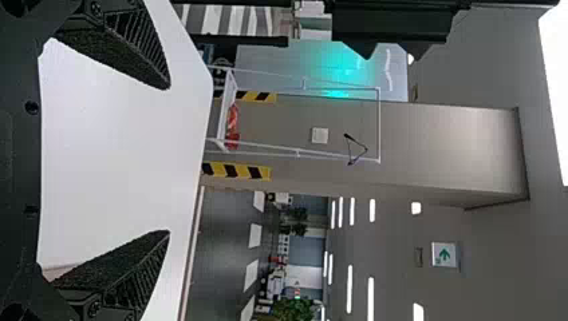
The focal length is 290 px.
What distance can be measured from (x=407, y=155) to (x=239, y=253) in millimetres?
4034

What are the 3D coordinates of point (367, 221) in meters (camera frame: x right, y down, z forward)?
(1.959, 1.457, 6.790)

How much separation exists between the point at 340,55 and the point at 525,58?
1414 millimetres

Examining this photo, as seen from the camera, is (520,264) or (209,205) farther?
(209,205)

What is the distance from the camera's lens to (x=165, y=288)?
1.772 ft

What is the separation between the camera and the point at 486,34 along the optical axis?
2767mm

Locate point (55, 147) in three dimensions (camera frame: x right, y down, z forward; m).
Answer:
(-0.221, -0.011, 0.278)

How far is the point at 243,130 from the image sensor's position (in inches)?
91.97

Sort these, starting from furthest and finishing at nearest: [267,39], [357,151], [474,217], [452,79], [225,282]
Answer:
1. [225,282]
2. [452,79]
3. [474,217]
4. [357,151]
5. [267,39]

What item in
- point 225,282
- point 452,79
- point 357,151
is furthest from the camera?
point 225,282

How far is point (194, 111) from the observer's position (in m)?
0.617

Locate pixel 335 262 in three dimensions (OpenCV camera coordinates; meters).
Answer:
(1.586, 3.196, 8.922)

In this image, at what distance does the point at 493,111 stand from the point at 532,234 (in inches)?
37.29

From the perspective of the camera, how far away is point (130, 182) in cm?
40.5

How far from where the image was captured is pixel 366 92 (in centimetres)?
238.8

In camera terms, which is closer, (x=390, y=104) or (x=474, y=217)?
(x=390, y=104)

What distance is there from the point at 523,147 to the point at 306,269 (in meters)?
8.725

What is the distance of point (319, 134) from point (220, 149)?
785 millimetres

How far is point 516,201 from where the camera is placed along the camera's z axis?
2205mm

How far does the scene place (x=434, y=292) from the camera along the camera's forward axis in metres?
3.365

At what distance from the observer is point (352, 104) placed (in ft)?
7.691

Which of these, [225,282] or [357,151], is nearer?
[357,151]

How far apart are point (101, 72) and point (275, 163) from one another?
193.5cm
